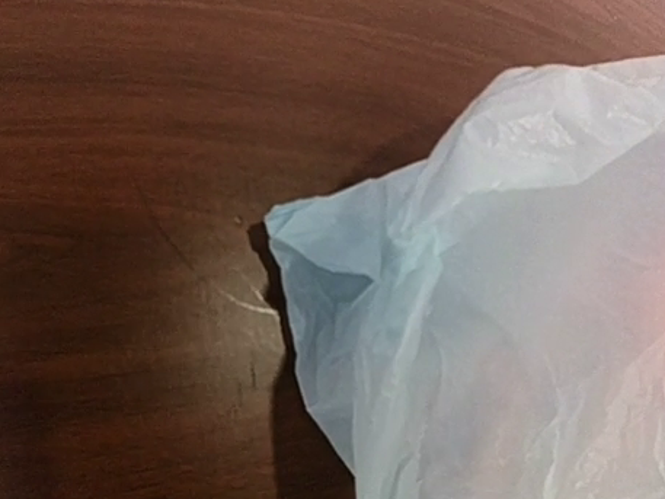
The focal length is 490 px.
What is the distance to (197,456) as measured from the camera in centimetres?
13.5

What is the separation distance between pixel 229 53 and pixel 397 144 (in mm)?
75

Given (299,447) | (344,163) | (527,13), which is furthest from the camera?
(527,13)

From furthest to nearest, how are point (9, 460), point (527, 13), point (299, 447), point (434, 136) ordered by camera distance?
point (527, 13) → point (434, 136) → point (299, 447) → point (9, 460)

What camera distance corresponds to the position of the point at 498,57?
0.754ft

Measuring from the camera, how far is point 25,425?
118 millimetres

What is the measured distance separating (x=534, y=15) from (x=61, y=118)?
0.256 m

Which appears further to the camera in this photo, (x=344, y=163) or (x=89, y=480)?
(x=344, y=163)

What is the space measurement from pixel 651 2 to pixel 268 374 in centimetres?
46.6

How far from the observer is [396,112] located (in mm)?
194

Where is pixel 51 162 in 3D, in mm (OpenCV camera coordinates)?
(-90, -29, 139)

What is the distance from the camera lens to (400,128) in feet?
0.633

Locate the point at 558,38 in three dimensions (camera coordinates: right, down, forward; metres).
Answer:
(0.134, -0.132, 0.259)

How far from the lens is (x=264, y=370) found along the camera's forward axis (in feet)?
0.490

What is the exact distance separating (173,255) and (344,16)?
125mm

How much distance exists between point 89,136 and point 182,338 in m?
0.073

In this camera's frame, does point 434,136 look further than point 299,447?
Yes

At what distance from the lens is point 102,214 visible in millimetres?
142

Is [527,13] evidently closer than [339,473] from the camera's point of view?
No

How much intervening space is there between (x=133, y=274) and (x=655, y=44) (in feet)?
1.379

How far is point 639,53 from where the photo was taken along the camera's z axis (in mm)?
307

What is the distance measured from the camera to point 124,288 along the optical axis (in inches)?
5.49

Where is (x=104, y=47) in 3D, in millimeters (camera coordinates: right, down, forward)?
(-82, -73, 154)
